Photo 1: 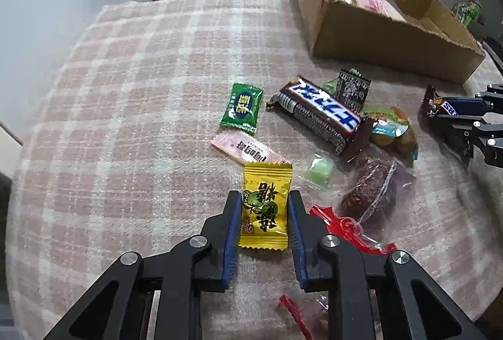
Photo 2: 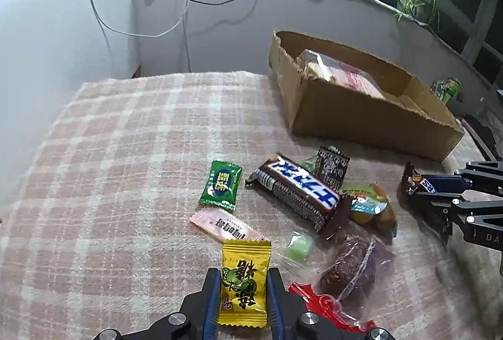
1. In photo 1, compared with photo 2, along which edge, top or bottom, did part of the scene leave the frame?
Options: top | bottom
top
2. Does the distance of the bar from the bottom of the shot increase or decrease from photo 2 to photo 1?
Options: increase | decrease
increase
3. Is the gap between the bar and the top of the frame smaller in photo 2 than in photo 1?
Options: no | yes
no
